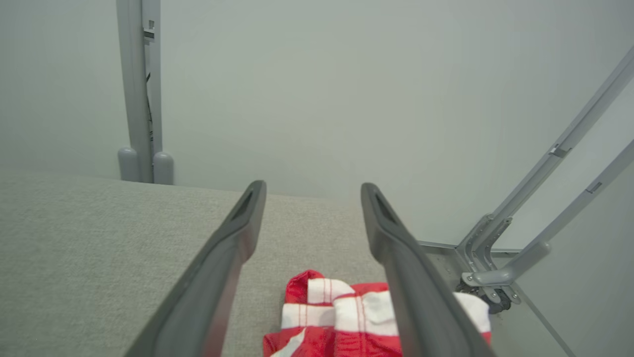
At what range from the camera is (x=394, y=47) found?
1.588ft

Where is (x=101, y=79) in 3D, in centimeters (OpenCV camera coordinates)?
(-39.2, -17.7, 43.1)

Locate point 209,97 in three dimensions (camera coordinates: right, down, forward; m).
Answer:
(-0.213, -0.156, 0.487)

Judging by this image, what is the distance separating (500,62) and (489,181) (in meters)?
0.344

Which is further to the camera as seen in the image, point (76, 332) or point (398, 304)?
point (76, 332)

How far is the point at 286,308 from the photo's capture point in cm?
17.6

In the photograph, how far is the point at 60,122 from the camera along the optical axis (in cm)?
45.1

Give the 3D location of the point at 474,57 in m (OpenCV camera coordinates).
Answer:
(0.338, -0.251, 0.509)

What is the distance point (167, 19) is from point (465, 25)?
55.7 centimetres

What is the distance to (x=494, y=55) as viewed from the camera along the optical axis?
0.510 m

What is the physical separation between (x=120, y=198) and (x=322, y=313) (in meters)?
0.259

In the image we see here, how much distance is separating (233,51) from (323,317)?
1.515ft

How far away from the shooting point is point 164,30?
1.363 feet

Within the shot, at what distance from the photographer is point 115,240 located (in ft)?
0.725

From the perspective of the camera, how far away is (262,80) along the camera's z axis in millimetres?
487

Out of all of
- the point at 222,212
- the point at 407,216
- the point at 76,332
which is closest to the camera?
the point at 76,332

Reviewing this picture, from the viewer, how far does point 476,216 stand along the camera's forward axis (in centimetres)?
79.1

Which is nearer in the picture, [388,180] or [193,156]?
[193,156]

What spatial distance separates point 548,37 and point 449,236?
609mm

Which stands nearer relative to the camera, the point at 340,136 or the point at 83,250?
the point at 83,250

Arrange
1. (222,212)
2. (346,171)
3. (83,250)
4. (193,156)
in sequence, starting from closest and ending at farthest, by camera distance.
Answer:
(83,250)
(222,212)
(193,156)
(346,171)

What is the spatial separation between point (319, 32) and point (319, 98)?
0.123 meters

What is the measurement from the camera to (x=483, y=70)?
525 millimetres
